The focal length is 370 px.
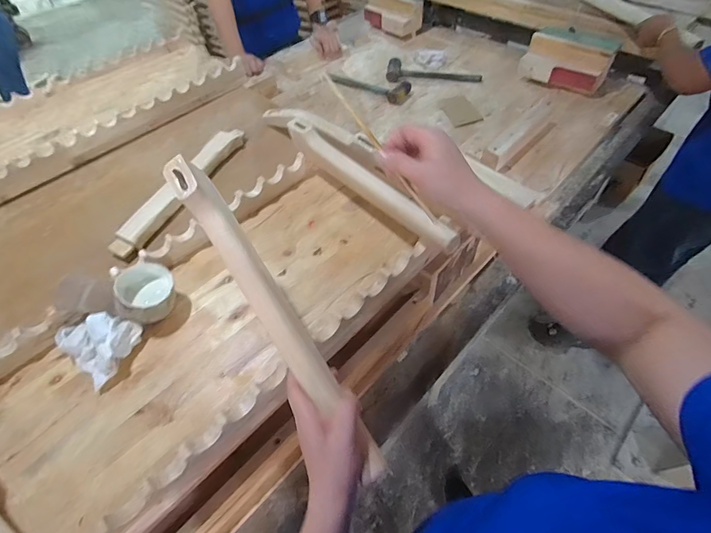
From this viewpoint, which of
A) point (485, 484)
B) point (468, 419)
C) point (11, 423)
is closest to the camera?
point (11, 423)

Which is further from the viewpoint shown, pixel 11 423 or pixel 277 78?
pixel 277 78

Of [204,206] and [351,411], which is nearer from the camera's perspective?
[351,411]

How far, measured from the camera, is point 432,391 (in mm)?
1399

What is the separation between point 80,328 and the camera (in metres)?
0.574

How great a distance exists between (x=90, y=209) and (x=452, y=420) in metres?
1.273

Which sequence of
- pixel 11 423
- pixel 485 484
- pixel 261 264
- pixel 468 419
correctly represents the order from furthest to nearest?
pixel 468 419
pixel 485 484
pixel 11 423
pixel 261 264

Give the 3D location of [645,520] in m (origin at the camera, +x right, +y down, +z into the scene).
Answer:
(0.177, 0.154, 0.226)

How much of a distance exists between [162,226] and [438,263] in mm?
547

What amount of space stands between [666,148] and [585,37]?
2.561 ft

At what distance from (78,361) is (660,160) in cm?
215.1

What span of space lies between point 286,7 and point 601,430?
197.5 centimetres

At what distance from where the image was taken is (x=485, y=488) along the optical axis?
1.213 metres

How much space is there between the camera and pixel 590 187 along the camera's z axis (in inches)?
38.58

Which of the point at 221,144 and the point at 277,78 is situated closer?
the point at 221,144

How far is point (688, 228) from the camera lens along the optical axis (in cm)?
105.5

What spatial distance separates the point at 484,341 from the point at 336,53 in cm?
128.1

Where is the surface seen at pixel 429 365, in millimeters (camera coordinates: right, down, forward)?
(142, 191, 716)

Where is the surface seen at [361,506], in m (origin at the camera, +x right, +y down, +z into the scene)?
(0.021, 0.781, 1.223)

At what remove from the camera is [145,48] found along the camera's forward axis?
3.812 ft

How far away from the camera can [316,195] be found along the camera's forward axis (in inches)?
30.11

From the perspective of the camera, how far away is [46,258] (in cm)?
76.9

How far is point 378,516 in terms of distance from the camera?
120.6 centimetres
